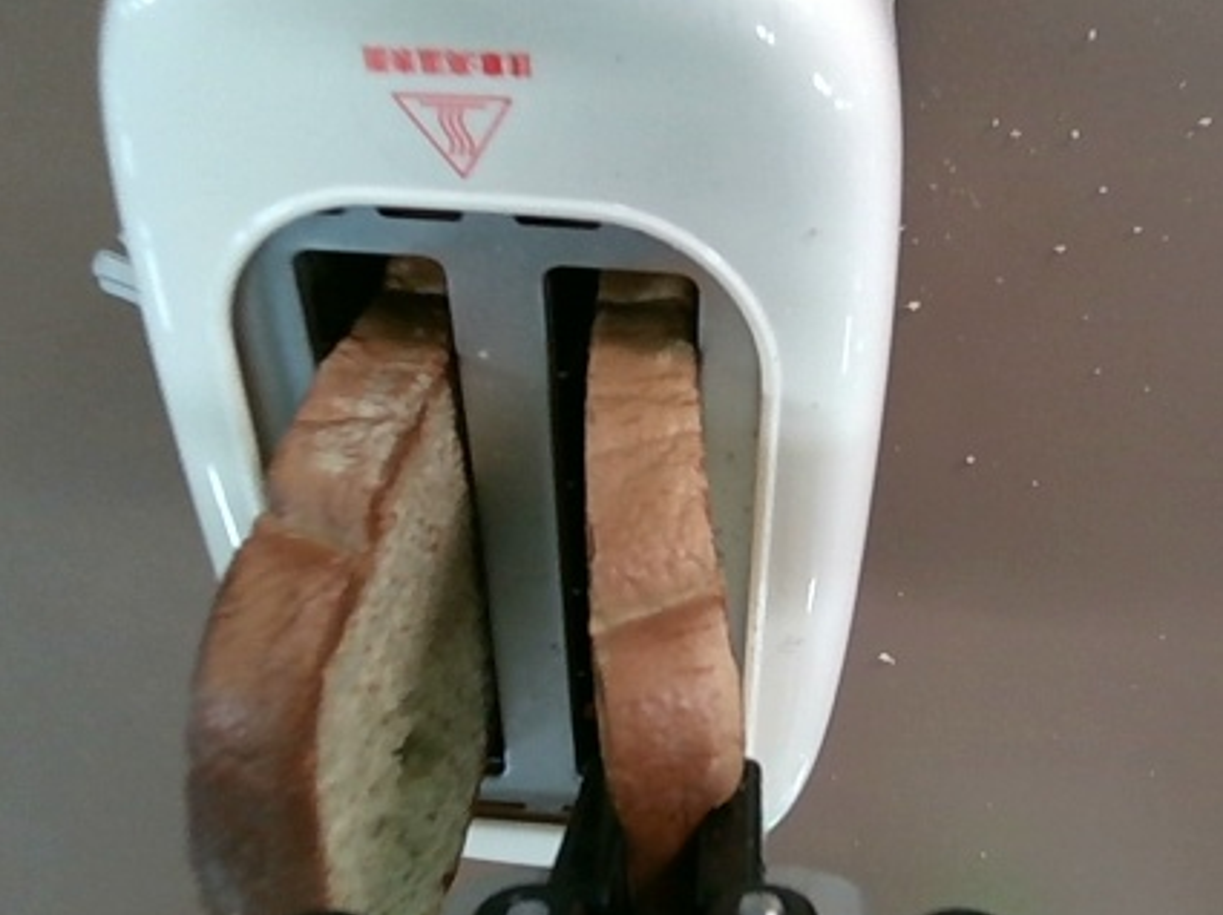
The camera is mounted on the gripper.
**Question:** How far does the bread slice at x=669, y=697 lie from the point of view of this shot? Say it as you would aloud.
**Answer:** fourteen centimetres

